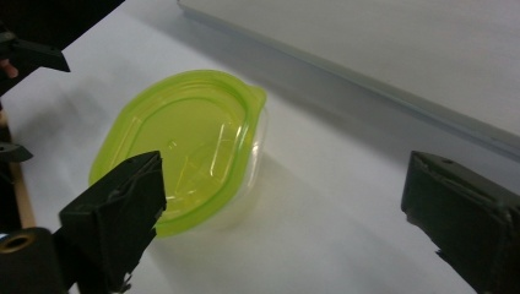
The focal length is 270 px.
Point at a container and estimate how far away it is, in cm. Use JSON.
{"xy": [195, 116], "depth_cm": 16.2}
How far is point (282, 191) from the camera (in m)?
0.181
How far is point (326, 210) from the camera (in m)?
0.166
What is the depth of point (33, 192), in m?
0.261
